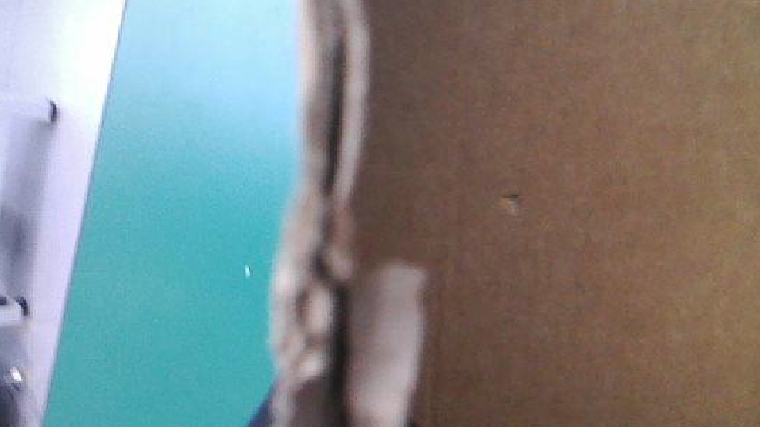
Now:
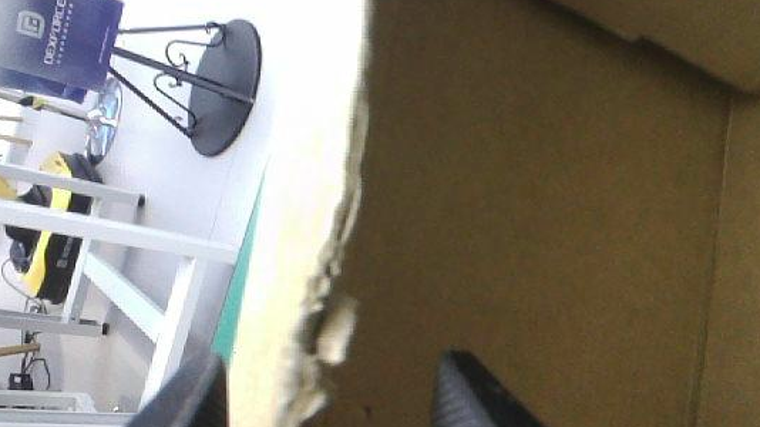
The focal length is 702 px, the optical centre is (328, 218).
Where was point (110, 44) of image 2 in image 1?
out of view
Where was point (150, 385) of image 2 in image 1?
out of view
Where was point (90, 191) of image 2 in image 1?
out of view
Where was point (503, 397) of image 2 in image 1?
on the gripper
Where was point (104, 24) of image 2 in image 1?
out of view
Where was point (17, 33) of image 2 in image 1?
out of view
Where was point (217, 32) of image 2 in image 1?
out of view
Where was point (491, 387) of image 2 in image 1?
on the gripper
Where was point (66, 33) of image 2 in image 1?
out of view
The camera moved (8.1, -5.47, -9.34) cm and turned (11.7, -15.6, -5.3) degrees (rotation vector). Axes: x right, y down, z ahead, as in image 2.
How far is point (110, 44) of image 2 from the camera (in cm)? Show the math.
Match in image 1: out of view, so can't triangulate
Depth by eye ≈ 222.8 cm
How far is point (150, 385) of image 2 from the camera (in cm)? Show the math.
Match in image 1: out of view, so can't triangulate
Depth by eye ≈ 225.2 cm
